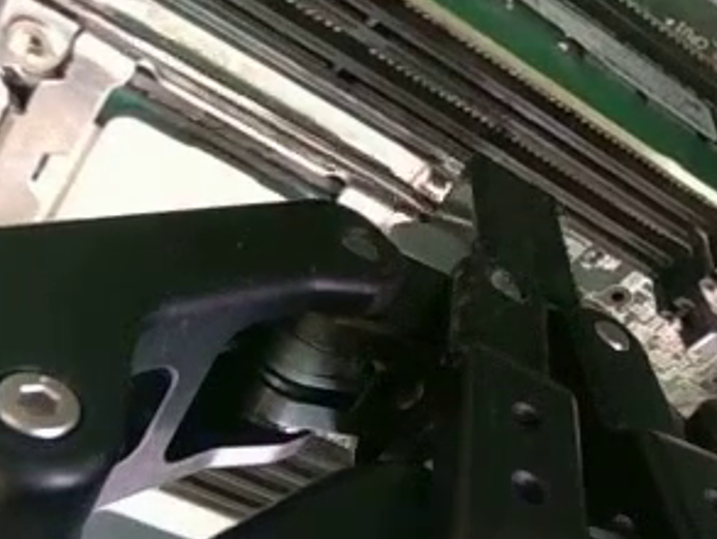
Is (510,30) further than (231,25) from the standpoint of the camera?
No

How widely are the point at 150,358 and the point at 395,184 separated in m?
0.087

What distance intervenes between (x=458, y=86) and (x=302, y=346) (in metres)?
0.063

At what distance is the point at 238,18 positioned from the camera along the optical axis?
151mm

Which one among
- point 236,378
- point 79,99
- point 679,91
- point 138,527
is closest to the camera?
point 236,378

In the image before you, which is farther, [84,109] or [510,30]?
[84,109]

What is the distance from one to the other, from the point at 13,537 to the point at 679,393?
16.4 cm

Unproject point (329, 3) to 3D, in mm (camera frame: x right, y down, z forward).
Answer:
(-4, -40, 147)

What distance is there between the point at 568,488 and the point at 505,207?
0.221ft

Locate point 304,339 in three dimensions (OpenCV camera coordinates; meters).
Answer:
(-0.006, 0.008, 0.110)

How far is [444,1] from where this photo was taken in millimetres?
114

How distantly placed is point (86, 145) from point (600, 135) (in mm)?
87

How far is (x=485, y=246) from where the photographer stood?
135 millimetres

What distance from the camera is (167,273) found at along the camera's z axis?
0.096 meters

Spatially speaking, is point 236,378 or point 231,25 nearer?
point 236,378

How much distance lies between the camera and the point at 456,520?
0.077m

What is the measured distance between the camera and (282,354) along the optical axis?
110 mm

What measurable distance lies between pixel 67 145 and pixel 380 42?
0.057 m

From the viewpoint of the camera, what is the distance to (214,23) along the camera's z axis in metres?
0.153

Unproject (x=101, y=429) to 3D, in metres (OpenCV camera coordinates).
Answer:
(-0.020, 0.012, 0.076)

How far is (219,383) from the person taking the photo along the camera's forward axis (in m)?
0.111

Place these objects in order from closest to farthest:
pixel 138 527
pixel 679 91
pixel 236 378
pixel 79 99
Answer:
pixel 236 378 < pixel 679 91 < pixel 79 99 < pixel 138 527

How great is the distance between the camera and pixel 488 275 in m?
0.123
